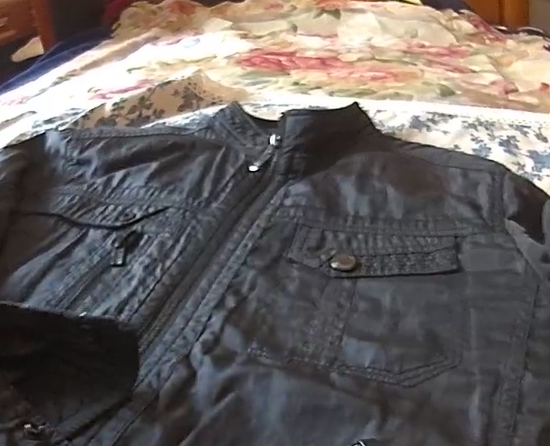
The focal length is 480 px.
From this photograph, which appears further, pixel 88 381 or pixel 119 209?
pixel 119 209

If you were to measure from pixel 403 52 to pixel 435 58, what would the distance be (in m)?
0.080

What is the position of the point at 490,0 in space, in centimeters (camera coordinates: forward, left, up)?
(151.1, -84.6, 83.4)

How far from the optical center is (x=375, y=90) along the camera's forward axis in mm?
706

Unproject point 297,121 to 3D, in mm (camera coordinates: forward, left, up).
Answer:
(436, -23, 93)

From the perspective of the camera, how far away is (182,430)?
0.184 meters

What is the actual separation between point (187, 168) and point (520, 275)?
29.3 centimetres

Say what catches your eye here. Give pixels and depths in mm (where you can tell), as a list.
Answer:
- rose-patterned quilt (350, 53)
- black jacket (312, 331): 245 mm

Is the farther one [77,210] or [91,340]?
[77,210]

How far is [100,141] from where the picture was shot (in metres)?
0.468

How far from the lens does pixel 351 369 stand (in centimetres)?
21.8

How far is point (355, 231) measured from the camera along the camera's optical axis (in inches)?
13.17

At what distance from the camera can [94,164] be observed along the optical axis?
1.443 feet

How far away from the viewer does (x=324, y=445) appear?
7.02 inches

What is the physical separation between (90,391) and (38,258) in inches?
6.14

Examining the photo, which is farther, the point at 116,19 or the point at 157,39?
the point at 116,19

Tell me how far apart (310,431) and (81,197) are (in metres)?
0.301

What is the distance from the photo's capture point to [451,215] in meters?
0.337
